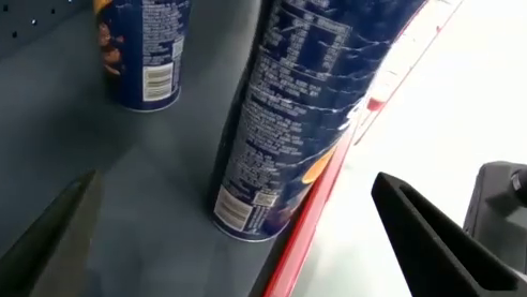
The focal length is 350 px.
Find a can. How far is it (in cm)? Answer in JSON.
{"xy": [141, 25], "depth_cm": 23.7}
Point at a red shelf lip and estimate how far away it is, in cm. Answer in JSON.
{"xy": [286, 273], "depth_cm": 24.8}
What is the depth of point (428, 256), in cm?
8.9
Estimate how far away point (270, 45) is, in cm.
14.4
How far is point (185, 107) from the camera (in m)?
0.31
